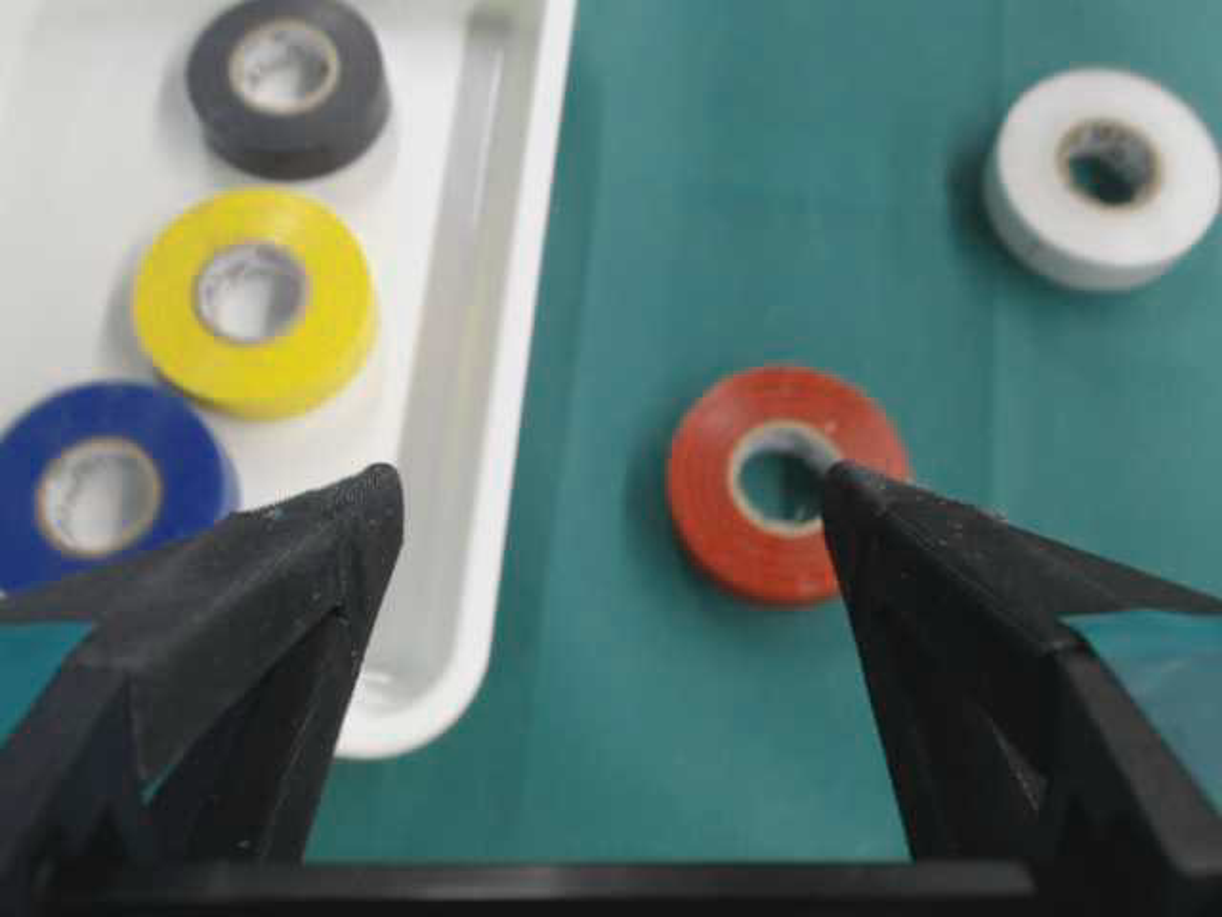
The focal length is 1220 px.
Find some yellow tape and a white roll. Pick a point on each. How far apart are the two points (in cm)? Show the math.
Yellow tape: pixel (273, 377), depth ≈ 37.6 cm
White roll: pixel (1100, 176), depth ≈ 42.7 cm
Offset in the image plane ≈ 28.7 cm
Depth offset = 42.7 − 37.6 = 5.1 cm
Straight-line distance = √(offset in the image plane² + depth offset²) = √(28.7² + 5.1²) = 29.1 cm
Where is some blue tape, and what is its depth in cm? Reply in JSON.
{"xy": [142, 415], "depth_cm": 37.1}
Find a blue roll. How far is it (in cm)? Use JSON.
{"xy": [117, 472], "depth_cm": 38.7}
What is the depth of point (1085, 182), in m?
0.426
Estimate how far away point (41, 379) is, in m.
0.397
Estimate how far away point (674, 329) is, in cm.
40.8
